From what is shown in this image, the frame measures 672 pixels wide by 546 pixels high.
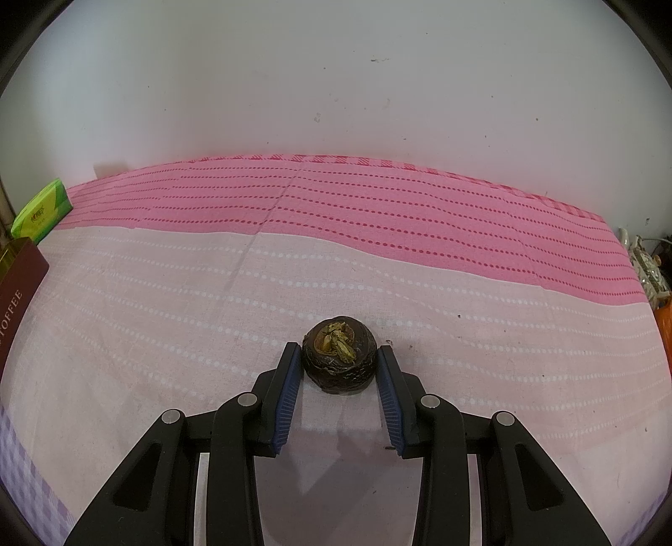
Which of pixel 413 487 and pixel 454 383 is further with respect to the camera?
pixel 454 383

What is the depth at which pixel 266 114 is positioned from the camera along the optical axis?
0.807 ft

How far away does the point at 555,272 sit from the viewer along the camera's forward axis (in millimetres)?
171

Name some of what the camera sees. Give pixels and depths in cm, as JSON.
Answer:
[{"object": "wrinkled dark fruit", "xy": [339, 361], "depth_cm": 10.6}, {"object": "pink woven cloth", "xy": [378, 219], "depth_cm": 20.1}]

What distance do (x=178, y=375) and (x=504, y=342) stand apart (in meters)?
0.190

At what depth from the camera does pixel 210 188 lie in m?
0.234

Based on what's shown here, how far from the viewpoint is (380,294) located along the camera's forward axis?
15.4 centimetres

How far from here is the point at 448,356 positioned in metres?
0.129

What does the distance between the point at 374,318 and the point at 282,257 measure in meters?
0.074

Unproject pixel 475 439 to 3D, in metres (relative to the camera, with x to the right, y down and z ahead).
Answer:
(0.043, 0.048, 0.061)

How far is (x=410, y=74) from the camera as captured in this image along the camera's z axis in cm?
19.3

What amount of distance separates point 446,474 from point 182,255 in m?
0.202

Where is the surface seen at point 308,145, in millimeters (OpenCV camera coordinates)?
(-32, -163, 273)

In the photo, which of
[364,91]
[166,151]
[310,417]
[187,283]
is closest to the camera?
[310,417]

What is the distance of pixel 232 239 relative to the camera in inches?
7.19

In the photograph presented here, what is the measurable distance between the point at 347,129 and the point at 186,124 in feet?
0.708

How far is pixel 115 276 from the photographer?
0.517 feet

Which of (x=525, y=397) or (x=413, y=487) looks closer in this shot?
(x=413, y=487)
